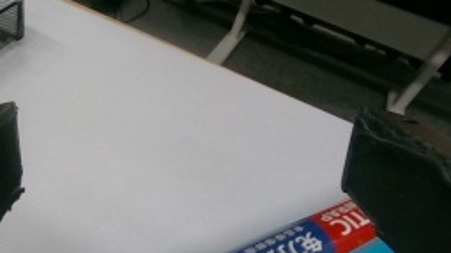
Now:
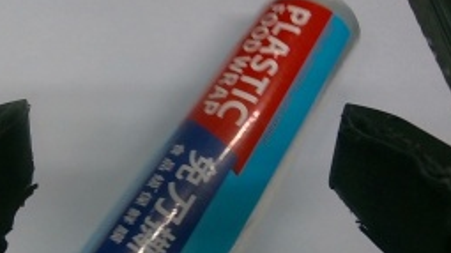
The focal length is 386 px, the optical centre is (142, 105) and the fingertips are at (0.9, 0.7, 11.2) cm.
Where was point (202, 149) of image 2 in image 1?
[316, 234]
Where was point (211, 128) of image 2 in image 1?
[323, 227]
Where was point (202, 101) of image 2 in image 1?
[320, 213]
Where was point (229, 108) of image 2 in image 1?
[338, 223]
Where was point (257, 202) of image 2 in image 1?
out of view
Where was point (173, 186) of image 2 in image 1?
[292, 243]
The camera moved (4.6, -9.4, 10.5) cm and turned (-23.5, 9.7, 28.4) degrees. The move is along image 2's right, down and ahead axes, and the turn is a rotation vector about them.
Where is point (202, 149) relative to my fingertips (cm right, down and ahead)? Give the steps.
In image 1: (316, 234)
Lens distortion: small
With the camera's turn undone = (316, 234) rotated by (23.5, -9.7, -28.4) degrees = (242, -1)
Shift in y = -1 − 149 = -150 px
Pixels from centre = -1 − 105 = -106 px
Depth = (focal length × move down − pixels from centre × move ahead) / shift = (386 × (-9.4) − (-106) × 10.5) / (-150) = (-3628.4 − (-1113)) / (-150) = -2515.4 / (-150) = 16.8 cm
Right of the camera = (x − centre x) × depth / focal length = (202 − 142) × 16.8 / 386 = 2.6 cm
Down from the camera = (y − centre y) × depth / focal length = (149 − 105) × 16.8 / 386 = 1.9 cm
Offset = (right, down, depth) − fingertips = (2.6, 1.9, 16.8) − (0.9, 0.7, 11.2) = (1.7, 1.2, 5.6) cm
Between the fingers? no
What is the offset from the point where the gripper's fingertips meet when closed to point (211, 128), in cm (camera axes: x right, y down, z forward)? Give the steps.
In image 1: (323, 227)
Lens distortion: small
With the camera's turn undone = (323, 227) rotated by (23.5, -9.7, -28.4) degrees = (246, -10)
Shift in y = -10 − 128 = -138 px
Pixels from centre = -10 − 105 = -115 px
Depth = (focal length × move down − pixels from centre × move ahead) / shift = (386 × (-9.4) − (-115) × 10.5) / (-138) = (-3628.4 − (-1207.5)) / (-138) = -2420.9 / (-138) = 17.5 cm
Right of the camera = (x − centre x) × depth / focal length = (211 − 142) × 17.5 / 386 = 3.1 cm
Down from the camera = (y − centre y) × depth / focal length = (128 − 105) × 17.5 / 386 = 1.0 cm
Offset = (right, down, depth) − fingertips = (3.1, 1.0, 17.5) − (0.9, 0.7, 11.2) = (2.2, 0.3, 6.3) cm
Between the fingers? no
